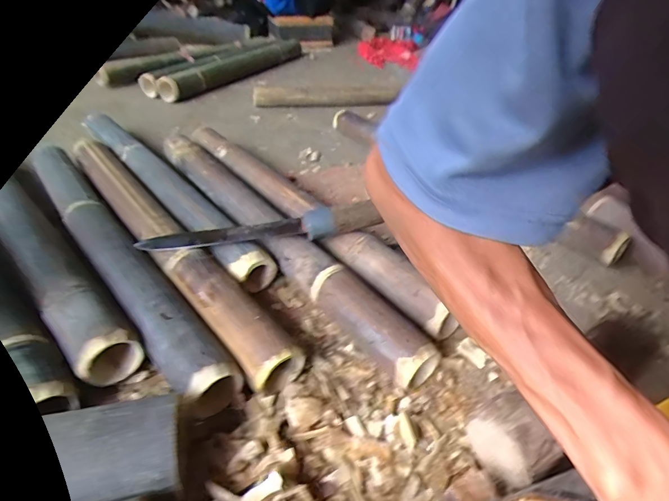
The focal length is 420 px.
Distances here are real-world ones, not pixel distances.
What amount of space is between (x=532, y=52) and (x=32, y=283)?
1.768 feet

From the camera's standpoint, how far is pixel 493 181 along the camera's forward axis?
0.235m

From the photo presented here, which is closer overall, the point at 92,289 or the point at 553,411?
the point at 553,411

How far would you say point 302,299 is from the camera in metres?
0.545

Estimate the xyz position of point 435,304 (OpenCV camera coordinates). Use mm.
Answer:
(115, 62, 480)

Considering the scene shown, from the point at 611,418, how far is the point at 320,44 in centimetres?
160.0

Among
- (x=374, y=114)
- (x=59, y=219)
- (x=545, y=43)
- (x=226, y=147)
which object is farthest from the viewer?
(x=374, y=114)

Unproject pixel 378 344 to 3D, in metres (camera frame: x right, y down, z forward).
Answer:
(0.047, 0.099, 0.443)

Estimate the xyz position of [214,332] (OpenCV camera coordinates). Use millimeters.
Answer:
(-127, 87, 443)

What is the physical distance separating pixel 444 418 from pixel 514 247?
26.5 cm

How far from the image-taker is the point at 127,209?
629mm

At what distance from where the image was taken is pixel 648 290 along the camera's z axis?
0.623m

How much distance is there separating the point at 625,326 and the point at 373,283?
0.287 m

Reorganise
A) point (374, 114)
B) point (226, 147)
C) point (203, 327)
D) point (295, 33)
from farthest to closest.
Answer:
point (295, 33)
point (374, 114)
point (226, 147)
point (203, 327)

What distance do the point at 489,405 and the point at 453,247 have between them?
0.208 meters

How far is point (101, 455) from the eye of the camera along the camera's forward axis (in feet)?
1.003

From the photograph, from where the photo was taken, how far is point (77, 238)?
1.899 feet

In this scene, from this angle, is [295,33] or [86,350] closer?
[86,350]

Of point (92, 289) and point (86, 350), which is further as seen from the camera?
point (92, 289)

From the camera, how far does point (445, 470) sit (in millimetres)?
393

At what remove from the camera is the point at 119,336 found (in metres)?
0.416

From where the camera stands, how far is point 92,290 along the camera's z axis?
0.466 meters

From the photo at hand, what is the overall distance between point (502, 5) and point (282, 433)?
1.233 feet
